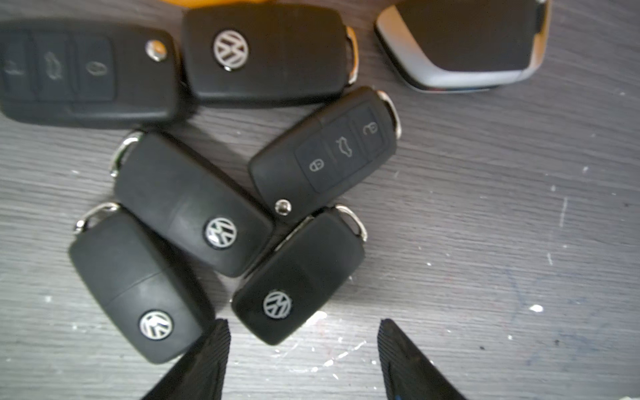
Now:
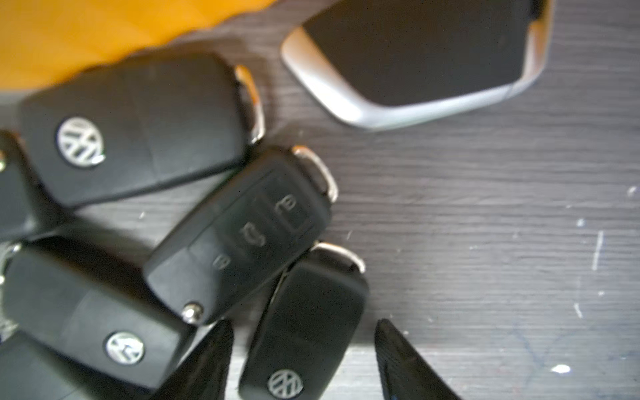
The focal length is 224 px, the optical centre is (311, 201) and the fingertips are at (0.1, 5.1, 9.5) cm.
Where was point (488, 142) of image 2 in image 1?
[497, 117]
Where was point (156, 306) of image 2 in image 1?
[251, 200]
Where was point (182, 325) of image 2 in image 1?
[269, 220]
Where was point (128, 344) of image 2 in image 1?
[225, 228]
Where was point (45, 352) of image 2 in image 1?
[143, 232]
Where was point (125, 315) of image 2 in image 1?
[227, 203]
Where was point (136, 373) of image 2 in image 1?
[224, 257]
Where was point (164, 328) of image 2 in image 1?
[257, 219]
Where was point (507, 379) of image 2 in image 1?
[498, 313]
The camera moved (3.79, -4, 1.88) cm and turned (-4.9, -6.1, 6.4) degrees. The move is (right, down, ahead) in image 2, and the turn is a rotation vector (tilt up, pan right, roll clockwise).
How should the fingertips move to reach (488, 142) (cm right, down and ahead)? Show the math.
In image 1: (497, 117)
Lens distortion: small
With the camera's turn undone = (497, 117) rotated by (4.9, 6.1, -6.4) degrees = (537, 59)
Parallax in y = 59 - 142 = -83 px
Pixels from centre = 59 - 201 = -142 px
Depth = (focal length * move down - pixels from centre * move ahead) / parallax = (224 * (-4) - (-142) * 1.88) / (-83) = (-896 - (-266.96)) / (-83) = -629.04 / (-83) = 7.6 cm
Right of the camera = (x - centre x) * depth / focal length = (488 - 311) * 7.6 / 224 = 6.0 cm
Down from the camera = (y - centre y) * depth / focal length = (142 - 201) * 7.6 / 224 = -2.0 cm
From the fingertips = (right, down, depth) - fingertips = (6.0, -2.0, 7.6) - (0.1, 5.1, 9.5) = (5.9, -7.1, -1.9) cm
If I closed now, would that point be between the fingertips? no
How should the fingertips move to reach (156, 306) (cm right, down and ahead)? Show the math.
In image 1: (251, 200)
Lens distortion: small
With the camera's turn undone = (251, 200) rotated by (4.9, 6.1, -6.4) degrees = (275, 186)
Parallax in y = 186 - 306 = -120 px
Pixels from centre = 186 - 201 = -15 px
Depth = (focal length * move down - pixels from centre * move ahead) / parallax = (224 * (-4) - (-15) * 1.88) / (-120) = (-896 - (-28.2)) / (-120) = -867.8 / (-120) = 7.2 cm
Right of the camera: about -5.0 cm
Down from the camera: about 3.2 cm
From the fingertips = (right, down, depth) - fingertips = (-5.0, 3.2, 7.2) - (0.1, 5.1, 9.5) = (-5.1, -1.9, -2.3) cm
If I closed now, would that point be between the fingertips? no
